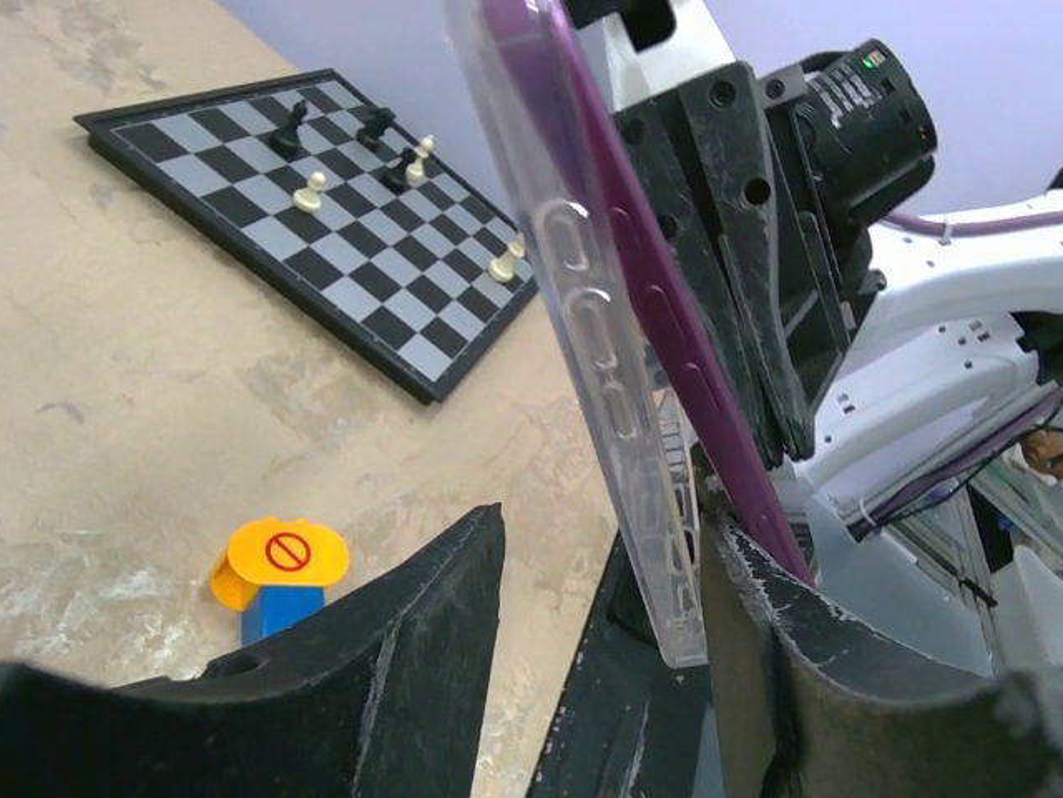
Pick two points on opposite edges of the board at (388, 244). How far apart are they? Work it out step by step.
Physical size ≈ 31.6 cm
Opposite edges: (194, 95), (502, 332)
Size in the image = √((502 − 194)² + (332 − 95)²) = 389 px
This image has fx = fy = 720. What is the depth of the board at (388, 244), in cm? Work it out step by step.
Depth = focal length × physical size ÷ size in the image = 720 × 31.6 ÷ 389 = 58.5 cm
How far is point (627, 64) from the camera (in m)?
0.235
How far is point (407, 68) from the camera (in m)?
0.753
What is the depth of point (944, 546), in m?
1.048
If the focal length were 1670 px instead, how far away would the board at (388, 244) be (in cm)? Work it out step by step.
Depth = focal length × physical size ÷ size in the image = 1670 × 31.6 ÷ 389 = 135.7 cm
